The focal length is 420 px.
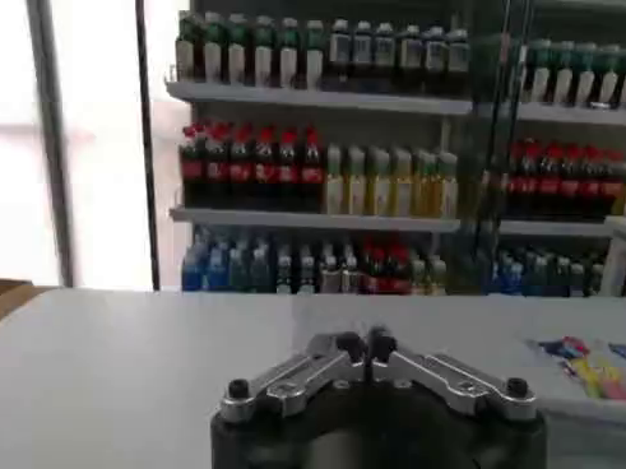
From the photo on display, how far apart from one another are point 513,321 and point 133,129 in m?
1.763

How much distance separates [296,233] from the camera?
154.4cm

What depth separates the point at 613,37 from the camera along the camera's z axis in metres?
1.494

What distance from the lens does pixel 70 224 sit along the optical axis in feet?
6.305

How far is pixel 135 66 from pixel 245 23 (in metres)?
0.770

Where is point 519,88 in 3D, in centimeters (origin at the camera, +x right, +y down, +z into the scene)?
(54.6, -38.6, 107.9)

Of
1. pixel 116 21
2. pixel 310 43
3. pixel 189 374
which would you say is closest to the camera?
pixel 189 374

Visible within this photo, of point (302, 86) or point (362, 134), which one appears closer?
point (302, 86)

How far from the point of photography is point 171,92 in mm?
1233

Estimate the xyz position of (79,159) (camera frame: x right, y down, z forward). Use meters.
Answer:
(-0.998, -0.319, 1.866)

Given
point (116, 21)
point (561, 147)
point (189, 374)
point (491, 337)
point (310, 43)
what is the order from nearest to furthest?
point (189, 374), point (491, 337), point (310, 43), point (561, 147), point (116, 21)

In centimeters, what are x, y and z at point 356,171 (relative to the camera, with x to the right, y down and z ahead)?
(13.4, -19.2, 128.2)

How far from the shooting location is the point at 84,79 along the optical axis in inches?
70.12

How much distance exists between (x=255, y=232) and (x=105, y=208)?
0.830m

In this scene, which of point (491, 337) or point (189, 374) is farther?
point (491, 337)

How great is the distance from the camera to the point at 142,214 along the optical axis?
193.0cm

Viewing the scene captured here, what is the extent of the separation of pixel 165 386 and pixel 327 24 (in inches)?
45.60

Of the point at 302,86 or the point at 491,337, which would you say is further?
the point at 302,86

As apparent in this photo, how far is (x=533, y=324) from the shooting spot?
1.620ft

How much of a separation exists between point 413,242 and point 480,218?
326 mm

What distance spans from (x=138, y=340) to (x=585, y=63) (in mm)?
1448

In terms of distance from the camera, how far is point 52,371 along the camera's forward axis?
1.243ft

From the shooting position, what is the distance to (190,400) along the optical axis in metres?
0.345
